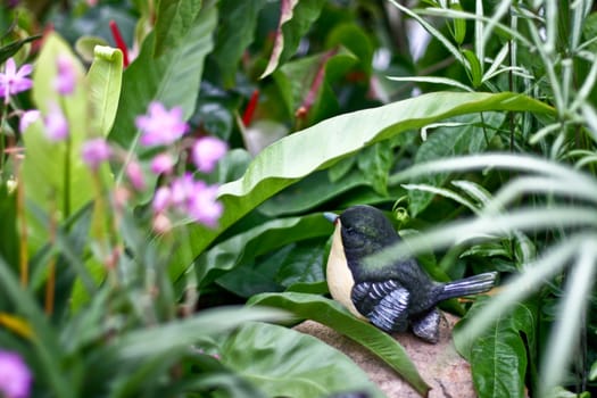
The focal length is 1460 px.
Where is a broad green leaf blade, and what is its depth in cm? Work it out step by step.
Position in the image: (338, 147)
Endpoints: (171, 263), (525, 96)
Size in pixels = sqrt((525 - 171)**2 + (263 - 96)**2) = 391 px
Actual size ~ 32.5 cm
Depth = focal length * actual size / size in pixels = 1460 * 32.5 / 391 = 121.4 cm
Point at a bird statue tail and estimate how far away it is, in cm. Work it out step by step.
Position in the image: (469, 285)
Endpoints: (439, 295), (496, 276)
Size in pixels = sqrt((496 - 439)**2 + (295 - 276)**2) = 60 px
Actual size ~ 4.9 cm
Depth = focal length * actual size / size in pixels = 1460 * 4.9 / 60 = 119.2 cm
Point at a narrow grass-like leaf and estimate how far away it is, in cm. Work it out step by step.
Position in the image: (188, 330)
Endpoints: (110, 348), (283, 312)
Size in pixels = sqrt((283 - 110)**2 + (348 - 312)**2) = 177 px
Actual size ~ 11.0 cm
Depth = focal length * actual size / size in pixels = 1460 * 11.0 / 177 = 90.7 cm
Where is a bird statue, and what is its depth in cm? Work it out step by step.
Position in the image: (388, 282)
Endpoints: (324, 214), (440, 316)
Size in pixels = sqrt((440 - 324)**2 + (316 - 214)**2) = 154 px
Actual size ~ 12.7 cm
Depth = focal length * actual size / size in pixels = 1460 * 12.7 / 154 = 120.4 cm
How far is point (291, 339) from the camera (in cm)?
113.4
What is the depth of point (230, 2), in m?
1.599
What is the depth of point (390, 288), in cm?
119.5
